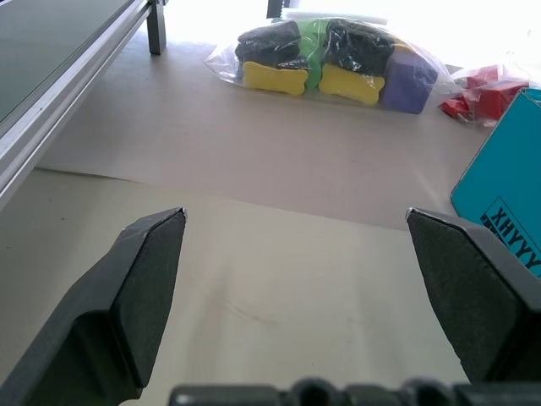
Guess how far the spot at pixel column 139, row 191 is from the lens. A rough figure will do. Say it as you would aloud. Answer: twenty-two centimetres
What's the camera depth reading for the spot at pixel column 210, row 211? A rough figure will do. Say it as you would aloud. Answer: twenty-two centimetres
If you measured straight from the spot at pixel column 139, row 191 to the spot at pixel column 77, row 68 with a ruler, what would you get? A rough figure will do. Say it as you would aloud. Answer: eight centimetres
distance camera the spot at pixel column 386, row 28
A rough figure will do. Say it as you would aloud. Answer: thirty-six centimetres
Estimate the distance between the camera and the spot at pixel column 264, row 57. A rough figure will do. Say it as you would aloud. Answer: thirty-five centimetres
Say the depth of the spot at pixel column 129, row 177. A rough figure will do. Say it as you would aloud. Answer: twenty-three centimetres
